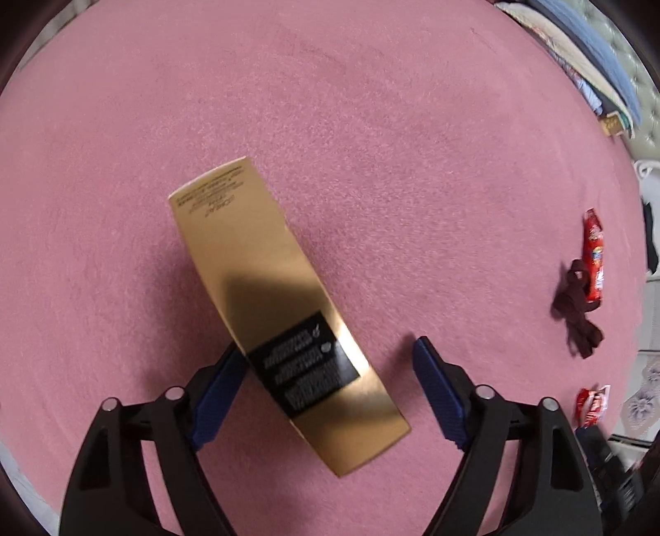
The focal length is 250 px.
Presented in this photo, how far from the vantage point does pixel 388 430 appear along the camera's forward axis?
0.077 meters

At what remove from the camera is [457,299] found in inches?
5.30

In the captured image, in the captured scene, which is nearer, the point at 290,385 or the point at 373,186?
the point at 290,385

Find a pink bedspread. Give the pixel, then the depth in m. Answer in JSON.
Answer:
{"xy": [371, 144], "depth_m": 0.134}

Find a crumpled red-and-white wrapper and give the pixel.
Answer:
(592, 406)

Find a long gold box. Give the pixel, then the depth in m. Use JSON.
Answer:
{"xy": [264, 285], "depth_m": 0.077}

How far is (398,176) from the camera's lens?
0.442 feet

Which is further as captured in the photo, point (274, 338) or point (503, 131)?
point (503, 131)

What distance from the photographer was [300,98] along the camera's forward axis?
0.129m

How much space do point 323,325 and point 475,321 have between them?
108 millimetres

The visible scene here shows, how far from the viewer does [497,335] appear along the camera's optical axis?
0.139m

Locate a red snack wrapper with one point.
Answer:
(594, 256)

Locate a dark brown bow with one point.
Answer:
[578, 305]

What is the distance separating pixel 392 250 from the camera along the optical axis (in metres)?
0.129

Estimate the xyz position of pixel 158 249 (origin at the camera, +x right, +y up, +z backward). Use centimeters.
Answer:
(-8.7, 1.4, -10.6)

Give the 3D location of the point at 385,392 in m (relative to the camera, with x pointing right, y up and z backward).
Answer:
(0.019, -0.040, -0.079)

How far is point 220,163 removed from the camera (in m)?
0.116

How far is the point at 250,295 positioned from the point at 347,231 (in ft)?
0.218

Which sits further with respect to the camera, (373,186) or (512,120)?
(512,120)

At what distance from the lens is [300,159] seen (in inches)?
4.91

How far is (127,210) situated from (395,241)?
0.150m

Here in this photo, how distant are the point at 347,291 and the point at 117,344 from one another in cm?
12.8
